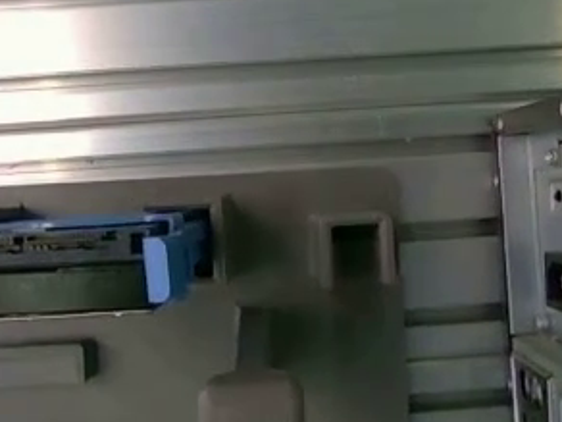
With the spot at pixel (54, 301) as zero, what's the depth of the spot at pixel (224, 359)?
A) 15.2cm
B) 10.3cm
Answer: A
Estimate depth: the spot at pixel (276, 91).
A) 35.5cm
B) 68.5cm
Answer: A
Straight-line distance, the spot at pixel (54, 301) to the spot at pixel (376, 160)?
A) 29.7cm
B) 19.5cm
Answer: B
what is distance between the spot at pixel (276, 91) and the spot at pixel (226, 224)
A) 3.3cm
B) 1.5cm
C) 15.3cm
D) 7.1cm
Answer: D
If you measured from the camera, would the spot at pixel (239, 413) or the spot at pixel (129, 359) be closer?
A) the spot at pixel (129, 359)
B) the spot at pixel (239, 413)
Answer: B
